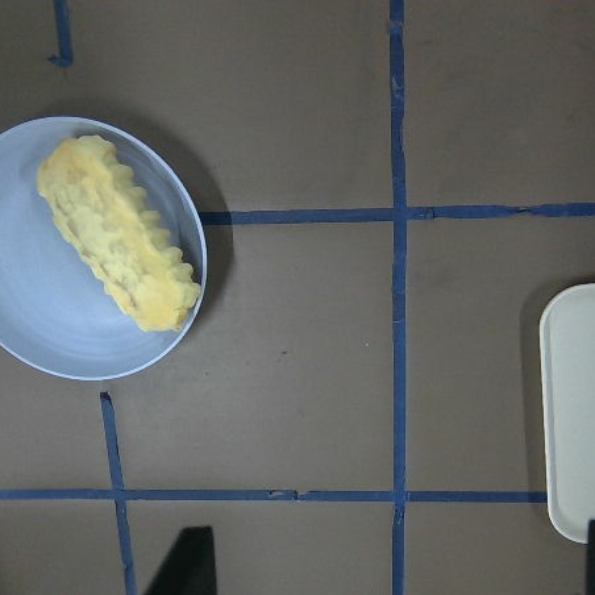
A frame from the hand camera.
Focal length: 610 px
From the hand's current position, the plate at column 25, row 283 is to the left.
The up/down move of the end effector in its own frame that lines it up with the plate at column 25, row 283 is 0.05 metres up.
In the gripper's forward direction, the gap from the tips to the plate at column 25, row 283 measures 0.33 metres.
